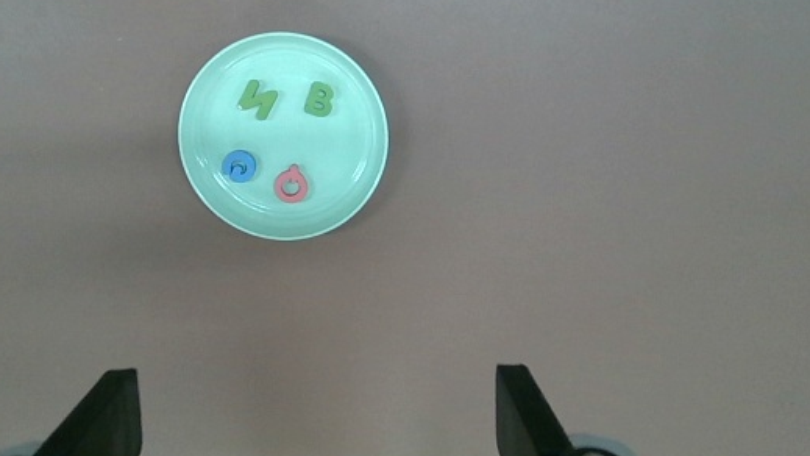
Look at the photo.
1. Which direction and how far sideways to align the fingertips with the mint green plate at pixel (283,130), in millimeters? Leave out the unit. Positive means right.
-58
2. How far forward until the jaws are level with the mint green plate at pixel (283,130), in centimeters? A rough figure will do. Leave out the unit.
43
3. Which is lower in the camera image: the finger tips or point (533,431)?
point (533,431)
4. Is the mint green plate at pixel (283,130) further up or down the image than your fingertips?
up
